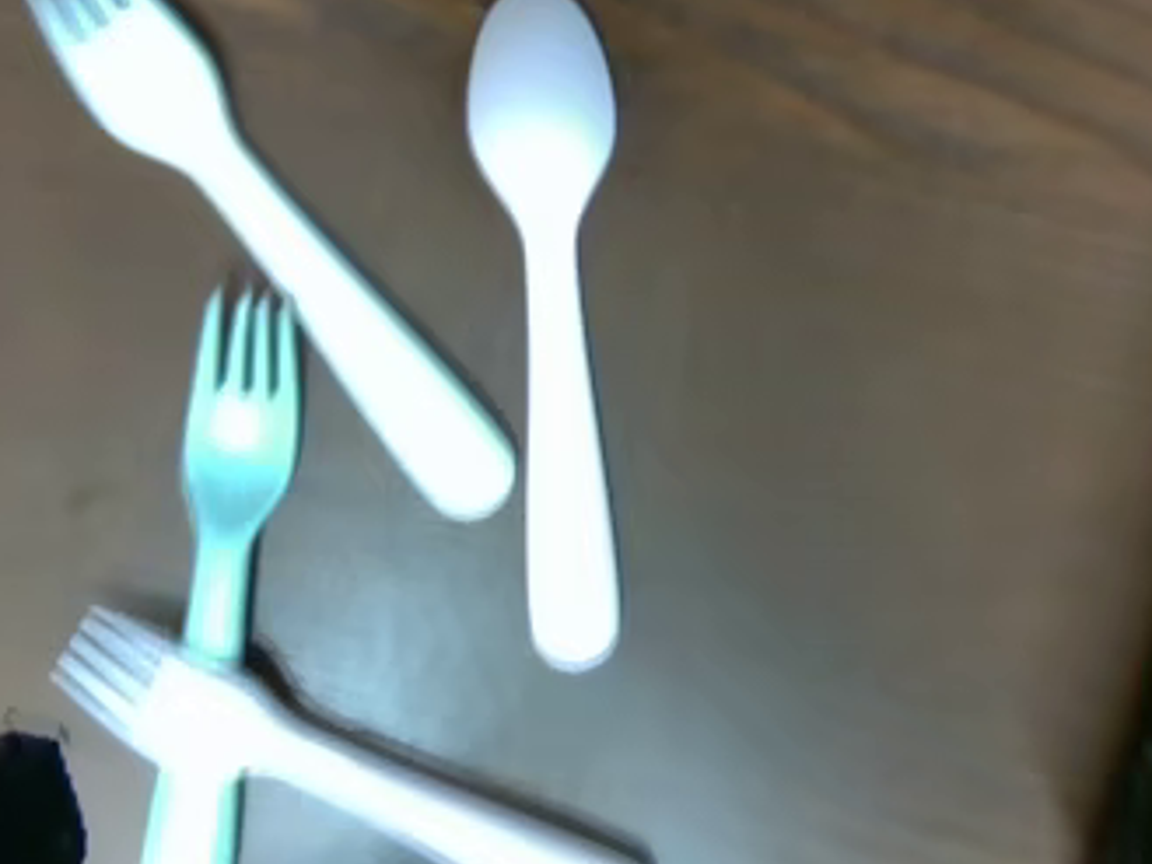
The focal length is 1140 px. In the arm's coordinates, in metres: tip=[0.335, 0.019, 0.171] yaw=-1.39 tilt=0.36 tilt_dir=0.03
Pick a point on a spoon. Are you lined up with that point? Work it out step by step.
Spoon: pixel (537, 99)
Where the gripper would land: (540, 462)
Error right in the picture ≈ -0.001 m
Error up in the picture ≈ 0.085 m
Picture right, in the arm's axes = (cos(yaw), sin(yaw)) = (cos(-1.39), sin(-1.39)) = (0.180, -0.984)
Picture up, in the arm's axes = (-sin(yaw), cos(yaw)) = (0.984, 0.180)
Move = error right * picture right + error up * picture up = -0.001 * (0.180, -0.984) + 0.085 * (0.984, 0.180) = (0.083, 0.016) m
Goal = tip + move = (0.335, 0.019) + (0.083, 0.016) = (0.418, 0.035) m
Distance to move = sqrt(0.083^2 + 0.016^2) = 0.085 m
Lined up (within 0.02 m)? 0.085 >= 0.02, so no
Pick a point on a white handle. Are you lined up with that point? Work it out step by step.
White handle: pixel (446, 442)
Where the gripper would land: (540, 462)
Error right in the picture ≈ -0.022 m
Error up in the picture ≈ 0.005 m
Picture right, in the arm's axes = (cos(yaw), sin(yaw)) = (cos(-1.39), sin(-1.39)) = (0.180, -0.984)
Picture up, in the arm's axes = (-sin(yaw), cos(yaw)) = (0.984, 0.180)
Move = error right * picture right + error up * picture up = -0.022 * (0.180, -0.984) + 0.005 * (0.984, 0.180) = (0.001, 0.023) m
Goal = tip + move = (0.335, 0.019) + (0.001, 0.023) = (0.336, 0.042) m
Distance to move = sqrt(0.001^2 + 0.023^2) = 0.023 m
Lined up (within 0.02 m)? 0.023 >= 0.02, so no
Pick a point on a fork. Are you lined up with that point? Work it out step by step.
Fork: pixel (134, 57)
Where the gripper would land: (540, 462)
Error right in the picture ≈ -0.093 m
Error up in the picture ≈ 0.093 m
Picture right, in the arm's axes = (cos(yaw), sin(yaw)) = (cos(-1.39), sin(-1.39)) = (0.180, -0.984)
Picture up, in the arm's axes = (-sin(yaw), cos(yaw)) = (0.984, 0.180)
Move = error right * picture right + error up * picture up = -0.093 * (0.180, -0.984) + 0.093 * (0.984, 0.180) = (0.075, 0.108) m
Goal = tip + move = (0.335, 0.019) + (0.075, 0.108) = (0.410, 0.127) m
Distance to move = sqrt(0.075^2 + 0.108^2) = 0.131 m
Lined up (within 0.02 m)? 0.131 >= 0.02, so no
